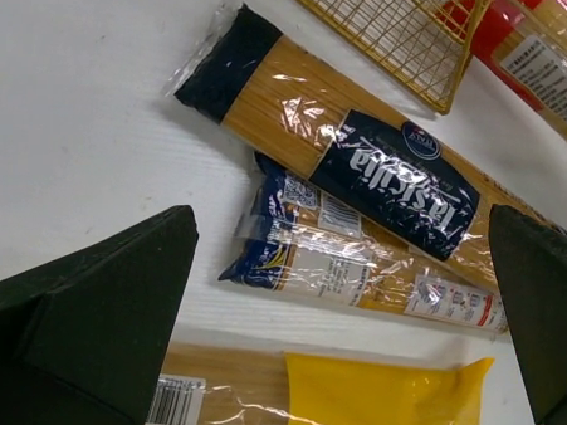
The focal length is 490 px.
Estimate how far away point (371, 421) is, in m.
0.281
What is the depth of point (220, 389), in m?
0.251
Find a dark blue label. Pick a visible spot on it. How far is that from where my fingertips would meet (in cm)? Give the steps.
Where the fingertips would meet: at (338, 215), depth ≈ 14.9 cm
Dark blue label: at (389, 172), depth ≈ 30.2 cm
Ahead = object depth - fingertip depth = 30.2 - 14.9 = 15.3 cm
Right of the fingertips ≈ 2.5 cm
Down from the fingertips ≈ -0.9 cm
Total distance = sqrt(ahead^2 + right^2 + down^2) = sqrt(15.3^2 + 2.5^2 + (-0.9)^2) = 15.5 cm
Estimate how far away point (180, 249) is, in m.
0.140
